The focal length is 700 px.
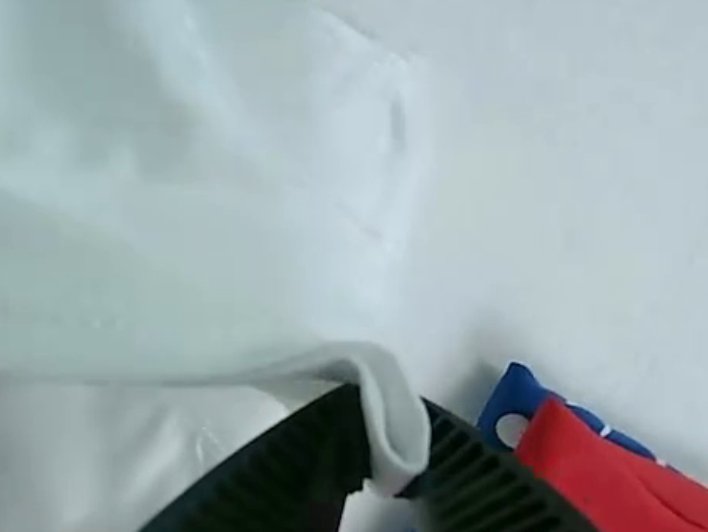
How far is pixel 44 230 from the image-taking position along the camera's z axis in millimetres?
167

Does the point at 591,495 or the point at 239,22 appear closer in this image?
the point at 591,495

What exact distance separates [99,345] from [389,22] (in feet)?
0.417

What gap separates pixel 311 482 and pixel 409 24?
16.7cm

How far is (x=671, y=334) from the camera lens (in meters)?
0.230

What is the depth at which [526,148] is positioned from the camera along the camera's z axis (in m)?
0.225

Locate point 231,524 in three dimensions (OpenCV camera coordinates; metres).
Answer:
(-0.014, 0.030, 0.081)

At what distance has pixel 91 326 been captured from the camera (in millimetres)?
164

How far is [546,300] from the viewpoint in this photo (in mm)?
224

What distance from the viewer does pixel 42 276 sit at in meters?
0.166

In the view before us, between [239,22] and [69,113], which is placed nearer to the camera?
[69,113]

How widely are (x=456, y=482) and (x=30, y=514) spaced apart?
4.47 inches

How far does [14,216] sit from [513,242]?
5.45 inches

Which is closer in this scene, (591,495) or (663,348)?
(591,495)

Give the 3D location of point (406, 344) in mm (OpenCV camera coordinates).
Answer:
(16, 24, 216)

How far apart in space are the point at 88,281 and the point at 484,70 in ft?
0.437

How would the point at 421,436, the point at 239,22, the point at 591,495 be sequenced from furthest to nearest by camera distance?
the point at 239,22
the point at 591,495
the point at 421,436

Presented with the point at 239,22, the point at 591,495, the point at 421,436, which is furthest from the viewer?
the point at 239,22

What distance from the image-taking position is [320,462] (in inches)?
3.71

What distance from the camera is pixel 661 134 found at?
0.762ft

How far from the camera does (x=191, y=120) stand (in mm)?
171

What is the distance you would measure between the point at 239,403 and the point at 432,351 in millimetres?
74

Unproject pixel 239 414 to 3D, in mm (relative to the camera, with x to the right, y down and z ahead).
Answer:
(-26, 34, 164)
